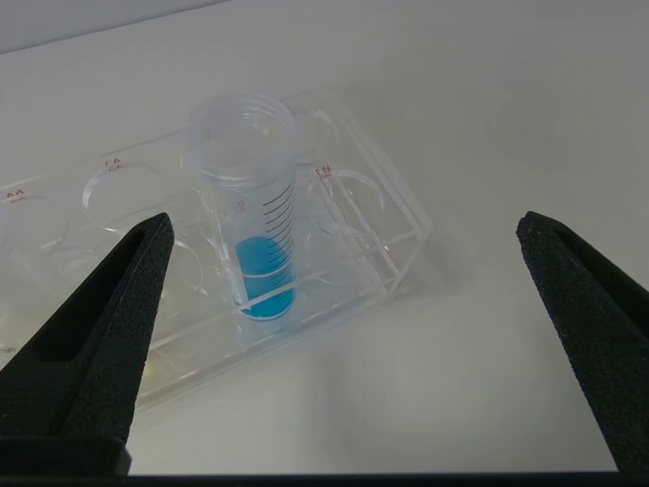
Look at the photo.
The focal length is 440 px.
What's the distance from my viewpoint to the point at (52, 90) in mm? 280
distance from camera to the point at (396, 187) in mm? 271
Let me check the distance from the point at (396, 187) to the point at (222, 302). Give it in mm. 126
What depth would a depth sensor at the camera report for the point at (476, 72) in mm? 331
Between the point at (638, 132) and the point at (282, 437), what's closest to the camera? point at (282, 437)
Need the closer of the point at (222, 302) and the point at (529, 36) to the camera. point at (222, 302)
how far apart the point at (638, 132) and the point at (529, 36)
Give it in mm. 115
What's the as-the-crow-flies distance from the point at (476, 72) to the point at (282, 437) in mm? 289
